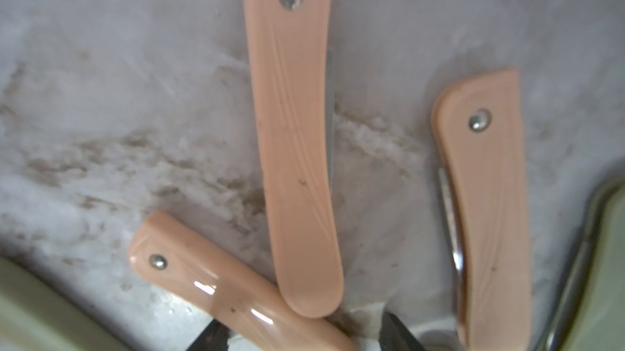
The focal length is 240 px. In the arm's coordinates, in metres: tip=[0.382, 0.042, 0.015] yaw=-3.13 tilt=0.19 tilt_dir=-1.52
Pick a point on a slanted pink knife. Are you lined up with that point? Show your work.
Slanted pink knife: at (246, 308)
Spot straight below the gripper: (307, 328)
Gap right in the image ≈ -0.021 m
Gap up in the image ≈ 0.015 m
Image right, in the arm's axes = (cos(yaw), sin(yaw)) = (cos(-3.13), sin(-3.13)) = (-1.000, -0.012)
Image up, in the arm's axes = (-sin(yaw), cos(yaw)) = (0.012, -1.000)
Move = gap right × image right + gap up × image up = -0.021 × (-1.000, -0.012) + 0.015 × (0.012, -1.000) = (0.021, -0.015) m
New position = tip + move = (0.382, 0.042) + (0.021, -0.015) = (0.403, 0.027) m
Distance to move = √(0.021² + (-0.015)²) = 0.026 m
Lined up (within 0.02 m)? 0.026 ≥ 0.02, so no
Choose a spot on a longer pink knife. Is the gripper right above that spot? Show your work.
Longer pink knife: at (294, 163)
Spot straight below the gripper: (307, 328)
Gap right in the image ≈ -0.004 m
Gap up in the image ≈ 0.063 m
Image right, in the arm's axes = (cos(yaw), sin(yaw)) = (cos(-3.13), sin(-3.13)) = (-1.000, -0.012)
Image up, in the arm's axes = (-sin(yaw), cos(yaw)) = (0.012, -1.000)
Move = gap right × image right + gap up × image up = -0.004 × (-1.000, -0.012) + 0.063 × (0.012, -1.000) = (0.005, -0.063) m
New position = tip + move = (0.382, 0.042) + (0.005, -0.063) = (0.387, -0.021) m
Distance to move = √(0.005² + (-0.063)²) = 0.063 m
Lined up (within 0.02 m)? 0.063 ≥ 0.02, so no
